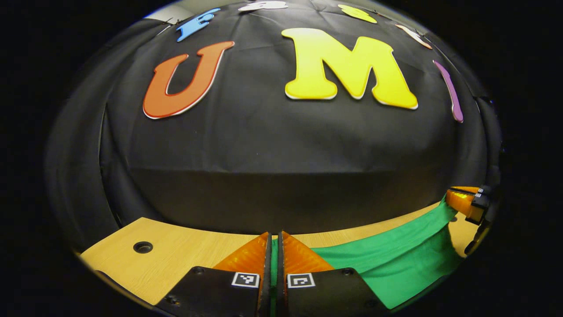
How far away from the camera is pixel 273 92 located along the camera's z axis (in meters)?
0.252

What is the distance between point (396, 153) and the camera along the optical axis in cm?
23.2

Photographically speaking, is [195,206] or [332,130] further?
[195,206]

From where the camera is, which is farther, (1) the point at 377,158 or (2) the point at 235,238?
(2) the point at 235,238

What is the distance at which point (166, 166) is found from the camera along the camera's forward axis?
0.267 meters

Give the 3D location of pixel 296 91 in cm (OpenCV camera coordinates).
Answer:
(3.0, -15.5, 24.7)

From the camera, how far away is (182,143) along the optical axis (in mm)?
265

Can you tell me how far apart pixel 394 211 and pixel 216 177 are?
461 millimetres

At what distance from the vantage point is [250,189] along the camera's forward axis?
0.877 feet

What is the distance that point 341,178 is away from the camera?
25.2cm

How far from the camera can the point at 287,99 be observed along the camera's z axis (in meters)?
0.250

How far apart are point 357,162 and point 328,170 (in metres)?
0.062

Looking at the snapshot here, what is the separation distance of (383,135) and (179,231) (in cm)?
55.9

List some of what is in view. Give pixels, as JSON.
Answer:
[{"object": "green shirt", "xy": [396, 259]}]

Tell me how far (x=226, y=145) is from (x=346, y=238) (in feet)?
1.184

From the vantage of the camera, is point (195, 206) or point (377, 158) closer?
point (377, 158)

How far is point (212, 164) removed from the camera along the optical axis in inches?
10.44

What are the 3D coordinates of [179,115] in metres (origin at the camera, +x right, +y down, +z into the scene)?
(-0.245, -0.123, 0.261)
